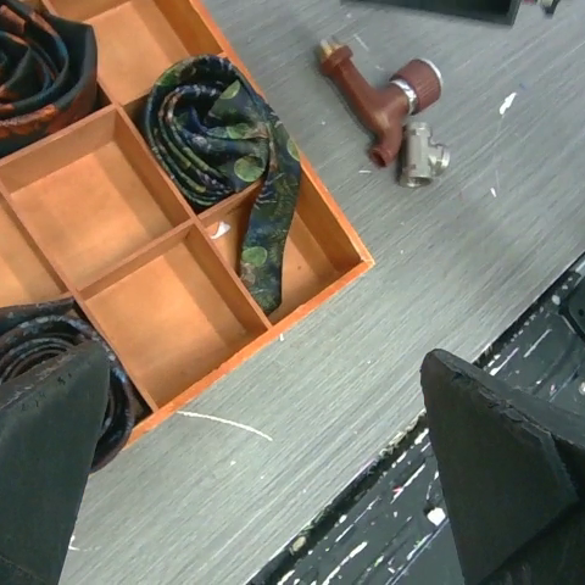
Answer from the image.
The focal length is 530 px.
Q1. Which way along the left-right axis of the frame is the hand from the reddish-brown faucet?
A1. Left

Q2. Determine whether the silvery tee fitting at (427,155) must move left or right to become horizontally centred in the image.
A2. Left

